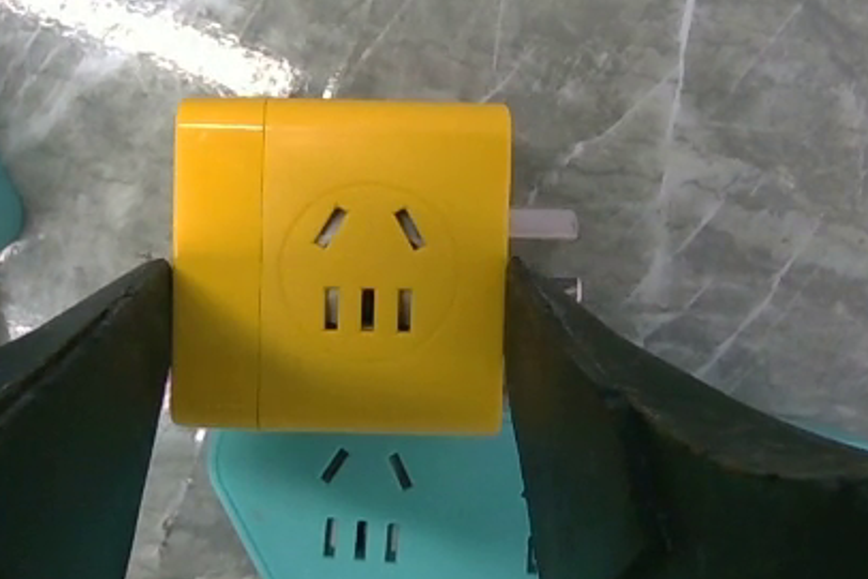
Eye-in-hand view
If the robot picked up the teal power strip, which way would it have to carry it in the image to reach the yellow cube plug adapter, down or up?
Up
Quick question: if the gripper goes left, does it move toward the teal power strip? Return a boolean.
False
